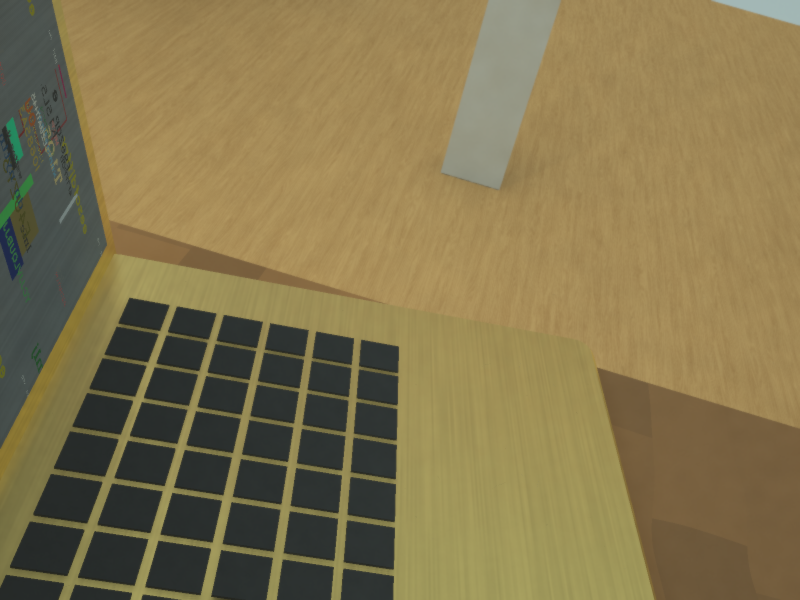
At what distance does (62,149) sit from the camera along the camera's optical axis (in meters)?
0.320

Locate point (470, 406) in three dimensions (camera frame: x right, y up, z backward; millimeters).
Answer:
(28, -42, -350)

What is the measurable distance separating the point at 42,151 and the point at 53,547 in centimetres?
13.2

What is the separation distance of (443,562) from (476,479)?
0.041 metres

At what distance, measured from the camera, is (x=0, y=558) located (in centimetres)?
25.3

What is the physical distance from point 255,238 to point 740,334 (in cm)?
97.8

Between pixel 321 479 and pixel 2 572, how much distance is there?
0.101m

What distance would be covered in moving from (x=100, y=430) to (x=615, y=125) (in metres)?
2.403

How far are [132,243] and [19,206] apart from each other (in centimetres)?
12.3

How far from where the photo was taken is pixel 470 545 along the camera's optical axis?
0.295m

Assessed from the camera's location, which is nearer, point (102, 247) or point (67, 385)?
point (67, 385)

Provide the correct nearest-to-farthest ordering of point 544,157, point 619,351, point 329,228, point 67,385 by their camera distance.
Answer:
point 67,385, point 619,351, point 329,228, point 544,157

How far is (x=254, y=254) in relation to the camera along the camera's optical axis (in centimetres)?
162.9

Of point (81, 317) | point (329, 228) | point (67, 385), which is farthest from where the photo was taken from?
point (329, 228)

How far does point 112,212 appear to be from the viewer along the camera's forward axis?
1636 mm

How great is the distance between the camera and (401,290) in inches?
64.55

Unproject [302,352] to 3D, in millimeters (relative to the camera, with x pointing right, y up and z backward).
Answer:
(-39, -21, -353)

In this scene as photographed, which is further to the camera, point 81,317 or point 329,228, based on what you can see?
point 329,228

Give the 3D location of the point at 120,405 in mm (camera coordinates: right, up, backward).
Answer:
(-97, -37, -309)

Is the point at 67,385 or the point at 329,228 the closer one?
the point at 67,385

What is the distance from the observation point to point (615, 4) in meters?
3.577

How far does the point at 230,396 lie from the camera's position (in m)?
0.324

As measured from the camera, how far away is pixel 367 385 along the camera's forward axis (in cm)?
34.6
